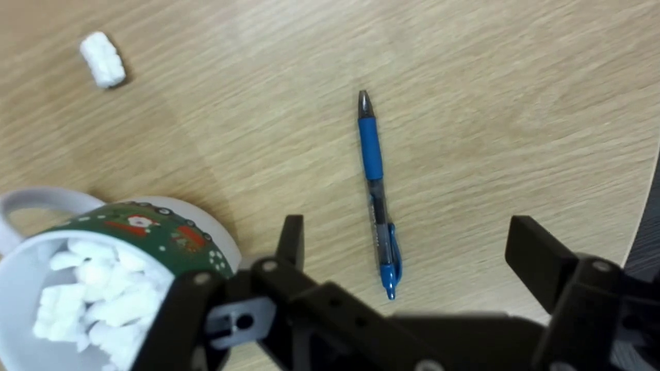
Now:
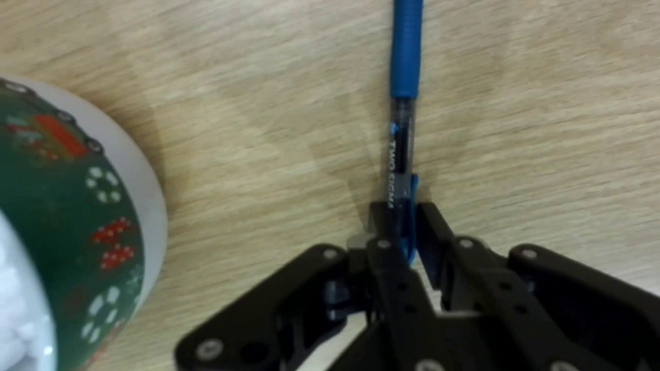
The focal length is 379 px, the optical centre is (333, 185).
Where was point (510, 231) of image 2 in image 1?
[472, 253]
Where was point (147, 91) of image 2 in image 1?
[223, 188]
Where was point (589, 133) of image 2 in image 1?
[513, 185]
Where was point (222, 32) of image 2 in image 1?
[267, 149]
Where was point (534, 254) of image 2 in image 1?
on the gripper
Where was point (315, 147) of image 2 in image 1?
[334, 212]
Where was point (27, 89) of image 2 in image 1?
[169, 211]
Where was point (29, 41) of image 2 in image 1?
[149, 167]
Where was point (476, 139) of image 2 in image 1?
[438, 197]
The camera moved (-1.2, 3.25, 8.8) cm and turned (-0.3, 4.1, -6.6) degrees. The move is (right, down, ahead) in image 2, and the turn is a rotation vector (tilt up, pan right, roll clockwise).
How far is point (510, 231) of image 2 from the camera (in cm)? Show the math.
Same point in image 1: (472, 253)
Lens distortion: small
Corrected for the turn = (472, 253) rotated by (0.3, -4.1, 6.6) degrees = (434, 263)
Shift in x = 434 - 510 = -76 px
Pixels from centre = 434 - 333 = 101 px
Depth = (focal length * move right - pixels from centre * move ahead) / shift = (379 * (-1.2) - 101 * 8.8) / (-76) = (-454.8 - 888.8) / (-76) = -1343.6 / (-76) = 17.7 cm
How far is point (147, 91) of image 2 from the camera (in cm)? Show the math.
Same point in image 1: (223, 188)
Lens distortion: small
Corrected for the turn = (223, 188) rotated by (0.3, -4.1, 6.6) degrees = (193, 172)
Shift in y = 172 - 91 = 81 px
Pixels from centre = 172 - 185 = -13 px
Depth = (focal length * move down - pixels from centre * move ahead) / shift = (379 * 3.25 - (-13) * 8.8) / 81 = (1231.75 - (-114.4)) / 81 = 1346.15 / 81 = 16.6 cm
